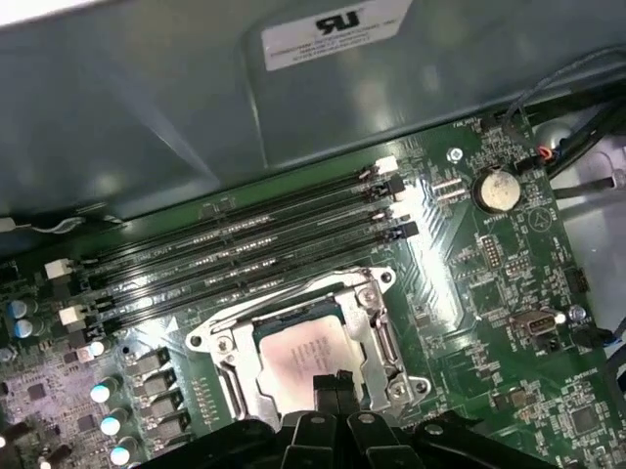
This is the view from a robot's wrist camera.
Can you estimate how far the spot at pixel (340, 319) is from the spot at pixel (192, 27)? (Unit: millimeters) 142 millimeters
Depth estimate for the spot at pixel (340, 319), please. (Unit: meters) 0.18 meters
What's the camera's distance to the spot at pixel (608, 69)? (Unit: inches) 8 inches
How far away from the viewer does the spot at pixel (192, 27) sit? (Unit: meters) 0.06 meters
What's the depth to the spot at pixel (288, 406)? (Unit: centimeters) 18 centimeters
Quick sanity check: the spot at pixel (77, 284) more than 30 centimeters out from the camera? nope
